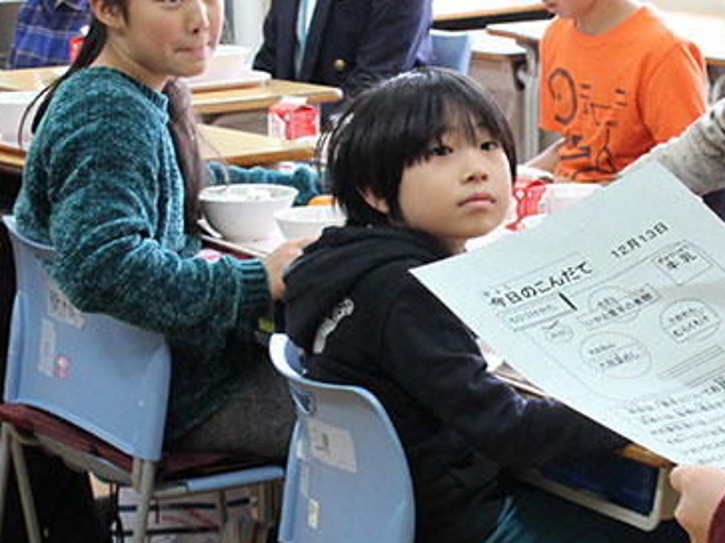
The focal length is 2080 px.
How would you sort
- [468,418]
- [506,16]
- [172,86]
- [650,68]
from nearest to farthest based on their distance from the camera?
[468,418]
[172,86]
[650,68]
[506,16]

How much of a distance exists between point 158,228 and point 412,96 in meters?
0.57

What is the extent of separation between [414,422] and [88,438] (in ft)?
2.26

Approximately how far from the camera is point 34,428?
2.96 metres

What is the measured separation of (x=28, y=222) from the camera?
2.98 m

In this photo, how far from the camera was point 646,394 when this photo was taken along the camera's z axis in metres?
1.46

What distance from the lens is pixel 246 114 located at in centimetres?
432

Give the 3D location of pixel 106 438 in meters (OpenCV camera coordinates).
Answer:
(-0.34, 0.22, 2.85)

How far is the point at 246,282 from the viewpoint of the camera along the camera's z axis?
2.82m

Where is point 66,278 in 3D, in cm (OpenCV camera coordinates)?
(-39, 1, 278)

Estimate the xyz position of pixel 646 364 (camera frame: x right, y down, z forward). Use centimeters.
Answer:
(21, 7, 150)

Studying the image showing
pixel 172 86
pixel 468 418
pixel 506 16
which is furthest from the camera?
pixel 506 16

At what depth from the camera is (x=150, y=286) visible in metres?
2.74

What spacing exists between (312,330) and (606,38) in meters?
1.38

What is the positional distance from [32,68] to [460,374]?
2.51 m

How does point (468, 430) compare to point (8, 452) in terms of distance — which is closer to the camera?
point (468, 430)

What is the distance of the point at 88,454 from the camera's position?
289 centimetres

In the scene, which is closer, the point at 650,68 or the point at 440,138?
the point at 440,138

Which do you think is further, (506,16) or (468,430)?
(506,16)

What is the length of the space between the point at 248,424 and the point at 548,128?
3.62 feet

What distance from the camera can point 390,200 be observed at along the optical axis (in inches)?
98.3

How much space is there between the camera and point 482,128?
98.1 inches

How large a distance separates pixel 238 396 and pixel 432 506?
0.62 metres
